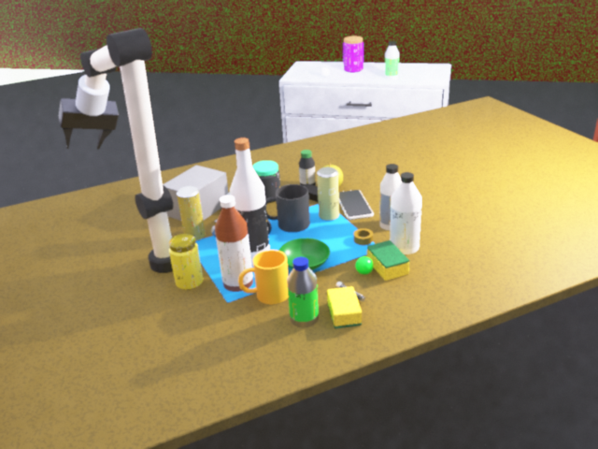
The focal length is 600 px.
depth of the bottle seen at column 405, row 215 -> 1.36 m
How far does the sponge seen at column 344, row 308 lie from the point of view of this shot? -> 1.20 m
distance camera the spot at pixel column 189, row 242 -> 1.29 m
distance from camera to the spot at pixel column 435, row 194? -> 1.66 m
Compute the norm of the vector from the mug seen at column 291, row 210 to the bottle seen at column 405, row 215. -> 0.29 m
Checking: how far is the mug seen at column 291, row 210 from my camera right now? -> 1.49 m
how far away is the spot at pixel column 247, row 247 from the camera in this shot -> 1.29 m
